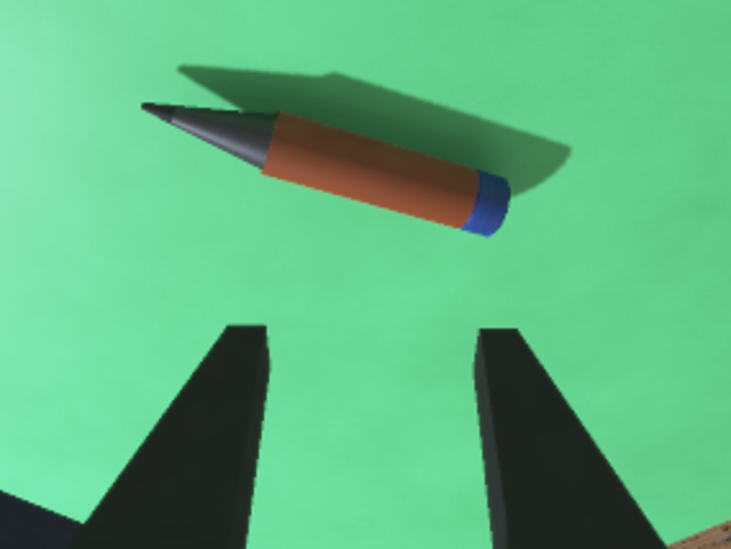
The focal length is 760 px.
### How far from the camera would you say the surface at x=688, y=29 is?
Roughly 19.4 centimeters from the viewpoint.

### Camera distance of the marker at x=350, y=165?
The camera is 20.4 centimeters from the marker at x=350, y=165.

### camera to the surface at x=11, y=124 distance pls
21.5 centimeters, roughly.

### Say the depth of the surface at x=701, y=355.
Roughly 28.5 centimeters from the viewpoint.

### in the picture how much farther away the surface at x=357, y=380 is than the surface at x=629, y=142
About 7.7 centimeters further away.

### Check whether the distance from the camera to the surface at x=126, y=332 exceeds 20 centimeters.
yes

